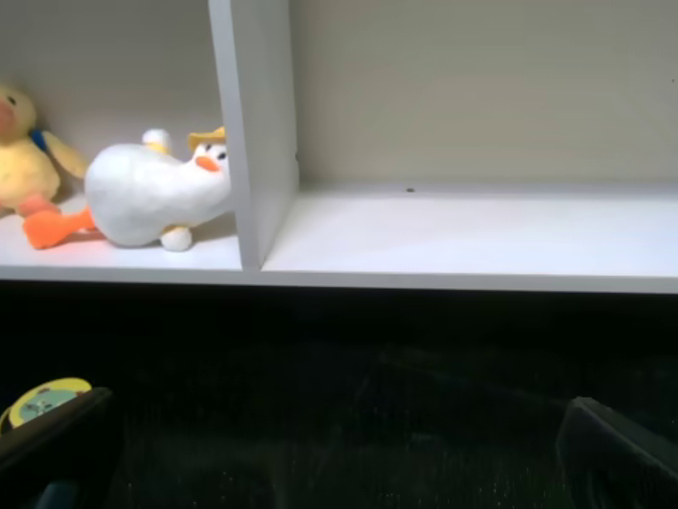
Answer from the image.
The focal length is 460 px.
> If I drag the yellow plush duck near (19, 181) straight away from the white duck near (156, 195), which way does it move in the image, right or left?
Left
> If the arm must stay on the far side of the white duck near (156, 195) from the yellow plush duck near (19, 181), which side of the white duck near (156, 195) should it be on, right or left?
Right
